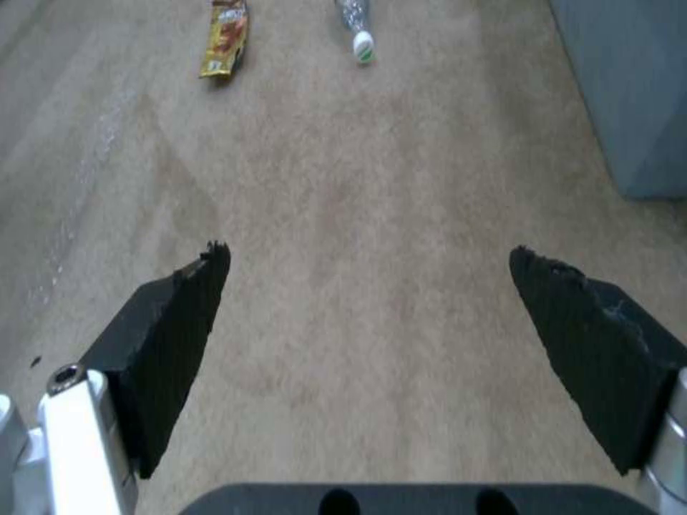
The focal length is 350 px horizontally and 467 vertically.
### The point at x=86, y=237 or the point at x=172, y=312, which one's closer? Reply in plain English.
The point at x=172, y=312 is nearer the lens.

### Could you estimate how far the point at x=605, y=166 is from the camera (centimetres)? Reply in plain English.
About 42.1 centimetres.

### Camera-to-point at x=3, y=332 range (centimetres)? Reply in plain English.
I'd estimate 42.2 centimetres.

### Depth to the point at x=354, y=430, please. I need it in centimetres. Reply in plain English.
Close to 32.5 centimetres.

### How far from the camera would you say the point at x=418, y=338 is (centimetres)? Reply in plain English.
The point at x=418, y=338 sits about 35.7 centimetres away.

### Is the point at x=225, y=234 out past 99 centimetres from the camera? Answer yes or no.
No.

